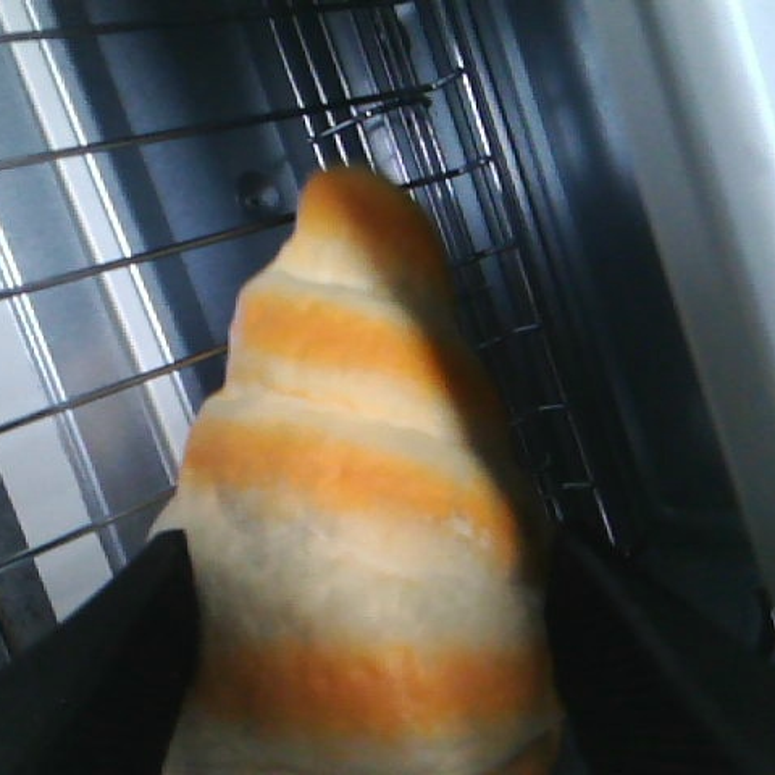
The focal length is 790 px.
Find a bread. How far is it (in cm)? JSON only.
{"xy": [346, 485], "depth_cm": 10.2}
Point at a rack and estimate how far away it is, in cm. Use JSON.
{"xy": [71, 275], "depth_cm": 19.9}
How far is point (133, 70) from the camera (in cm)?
22.7
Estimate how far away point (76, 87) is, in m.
0.211
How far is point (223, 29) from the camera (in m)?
0.250
